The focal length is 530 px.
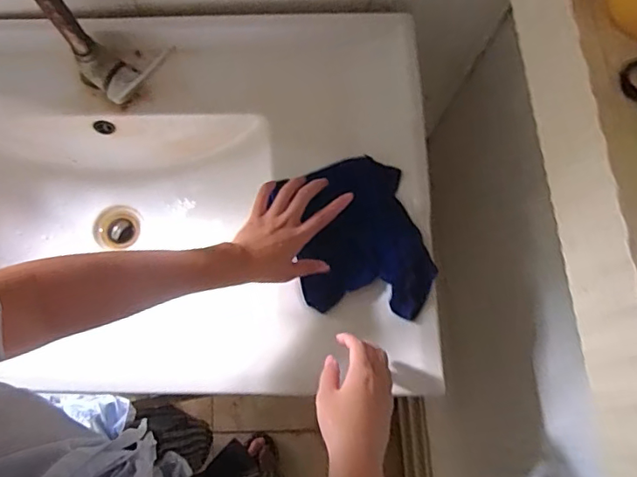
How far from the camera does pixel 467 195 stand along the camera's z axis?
103.6 cm

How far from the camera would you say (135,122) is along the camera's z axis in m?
0.68

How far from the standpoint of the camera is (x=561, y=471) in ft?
2.10

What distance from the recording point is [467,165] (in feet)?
3.31

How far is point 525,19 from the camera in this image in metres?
0.48

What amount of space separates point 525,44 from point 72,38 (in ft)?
1.47

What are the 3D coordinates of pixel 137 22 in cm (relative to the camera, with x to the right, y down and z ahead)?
(-23.1, -27.4, 65.4)

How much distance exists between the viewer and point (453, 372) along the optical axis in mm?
1084

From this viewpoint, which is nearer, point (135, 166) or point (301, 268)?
point (301, 268)

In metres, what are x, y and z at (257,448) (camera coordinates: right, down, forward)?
(-0.147, 0.493, 1.225)

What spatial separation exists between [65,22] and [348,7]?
34.4 cm

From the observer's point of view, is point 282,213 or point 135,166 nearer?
point 282,213

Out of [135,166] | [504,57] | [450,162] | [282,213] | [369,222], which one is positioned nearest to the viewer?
[282,213]

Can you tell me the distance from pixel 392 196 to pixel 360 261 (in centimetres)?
8.9

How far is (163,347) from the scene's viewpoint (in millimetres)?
568

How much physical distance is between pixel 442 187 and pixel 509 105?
0.641ft

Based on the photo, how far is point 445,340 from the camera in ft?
3.60

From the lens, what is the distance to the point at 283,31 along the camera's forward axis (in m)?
0.69

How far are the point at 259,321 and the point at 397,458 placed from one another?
2.633 ft

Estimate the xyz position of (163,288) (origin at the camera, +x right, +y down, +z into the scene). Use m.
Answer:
(-0.134, 0.043, 0.444)

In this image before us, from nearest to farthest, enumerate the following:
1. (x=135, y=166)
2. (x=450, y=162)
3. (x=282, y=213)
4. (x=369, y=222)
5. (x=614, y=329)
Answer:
1. (x=614, y=329)
2. (x=282, y=213)
3. (x=369, y=222)
4. (x=135, y=166)
5. (x=450, y=162)

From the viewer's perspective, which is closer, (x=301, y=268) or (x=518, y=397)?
(x=301, y=268)

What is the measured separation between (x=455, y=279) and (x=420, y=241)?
48.3cm
